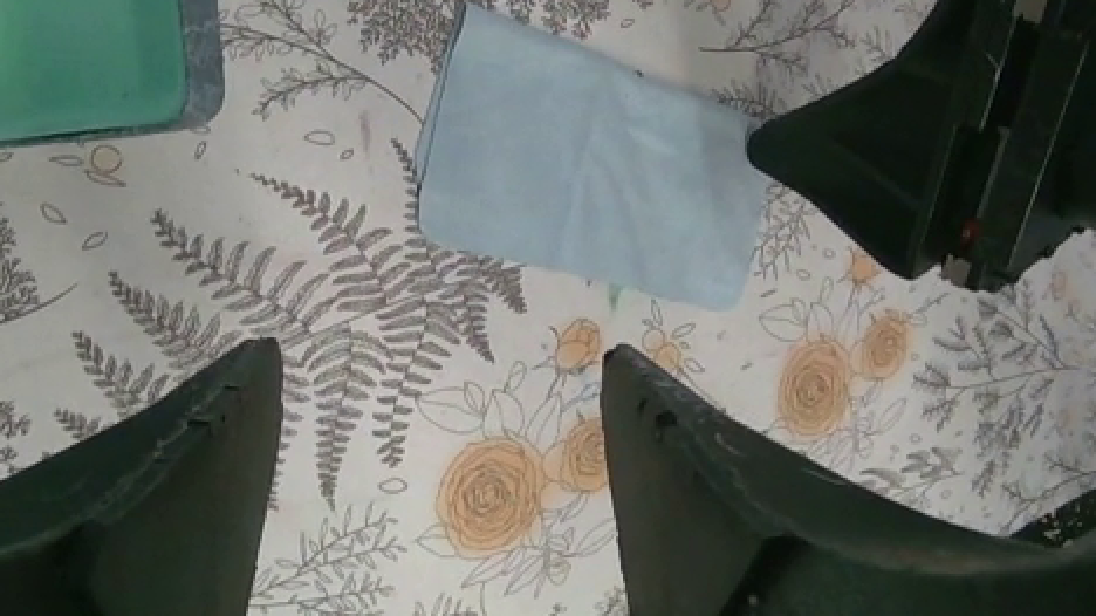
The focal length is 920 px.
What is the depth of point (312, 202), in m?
0.26
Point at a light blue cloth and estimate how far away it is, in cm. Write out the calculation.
Location: (572, 165)
Edges: (568, 269), (619, 67)
Size in the image = √((619 - 568)² + (269 - 67)²) = 208 px
Physical size ≈ 6.9 cm
Distance = focal length × physical size / size in the image = 920 × 6.9 / 208 = 30.5 cm
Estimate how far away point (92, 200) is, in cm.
23.7
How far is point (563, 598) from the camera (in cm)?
31.7
